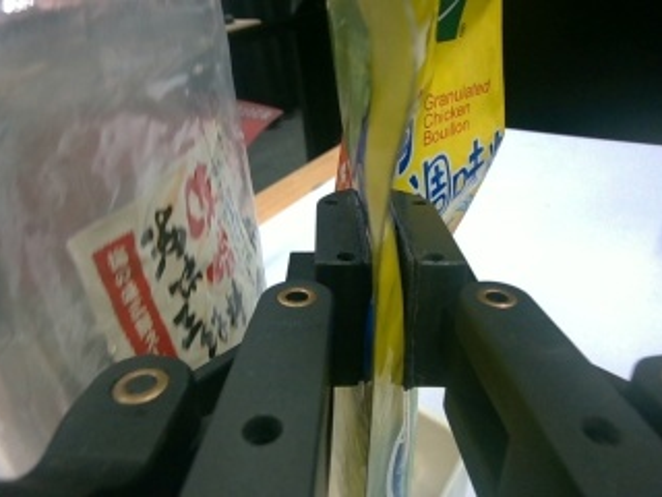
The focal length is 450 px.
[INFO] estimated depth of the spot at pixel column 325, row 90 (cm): 158
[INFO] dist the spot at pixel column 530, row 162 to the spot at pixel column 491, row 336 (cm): 55
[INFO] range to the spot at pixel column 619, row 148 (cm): 56
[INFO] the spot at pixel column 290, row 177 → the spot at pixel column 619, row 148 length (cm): 43
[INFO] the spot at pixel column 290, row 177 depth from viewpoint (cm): 65
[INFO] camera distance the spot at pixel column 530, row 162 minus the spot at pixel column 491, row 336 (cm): 48
